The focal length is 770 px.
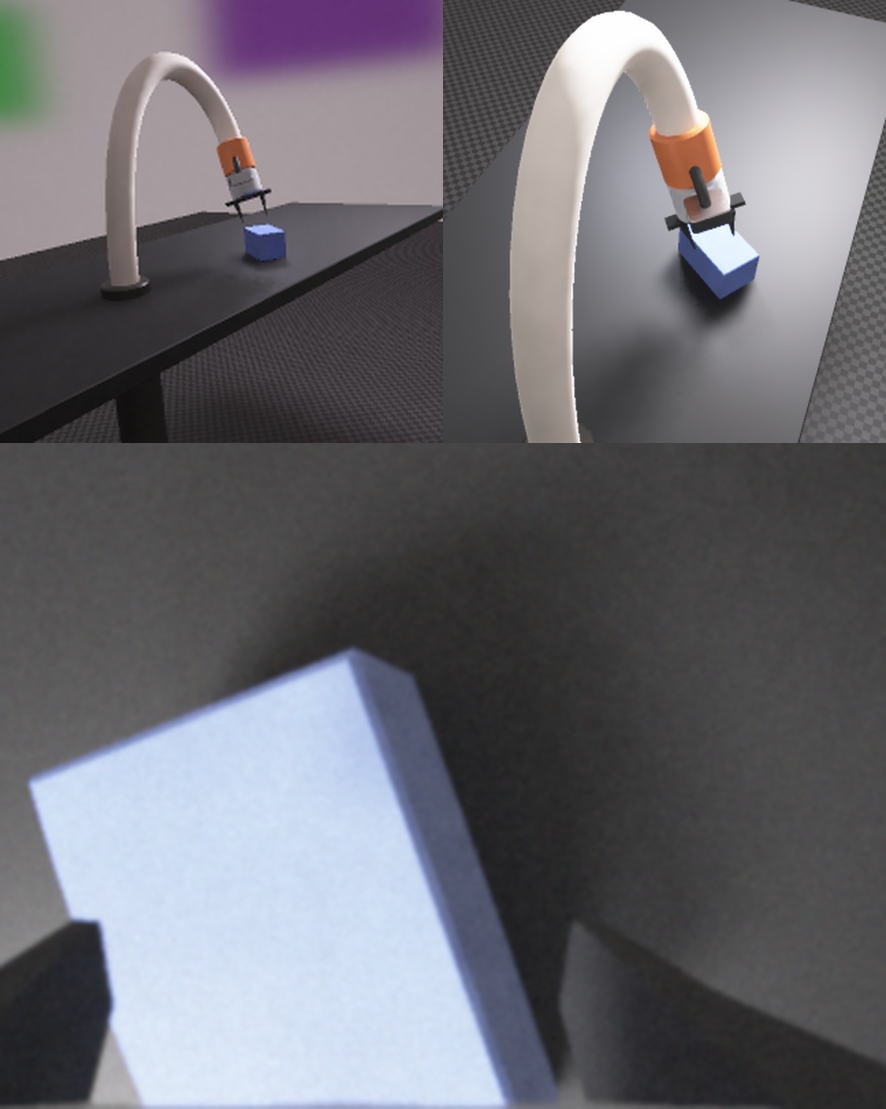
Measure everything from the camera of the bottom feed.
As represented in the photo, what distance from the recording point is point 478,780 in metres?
0.165

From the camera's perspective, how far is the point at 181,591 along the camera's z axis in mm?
170

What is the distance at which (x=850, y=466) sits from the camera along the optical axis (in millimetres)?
151

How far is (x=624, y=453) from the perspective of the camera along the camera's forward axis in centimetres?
15.7
